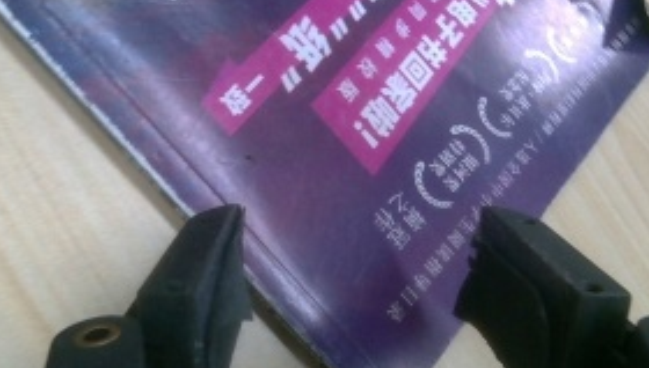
ok so the spot at 270,271 and the spot at 478,10, which one is further away from the camera in this shot -> the spot at 478,10
How far is the spot at 460,72 located from the spot at 365,109? -> 3.6 cm
What's the camera depth reading for the spot at 374,100? -> 13.6 cm
Is the spot at 295,225 nearer than 5 cm to the camera or not? Yes or no? -> no
Pick the nearer of the spot at 499,304 and the spot at 460,72. -> the spot at 499,304
The spot at 365,109 closer than 30 cm to the lens? Yes or no? -> yes
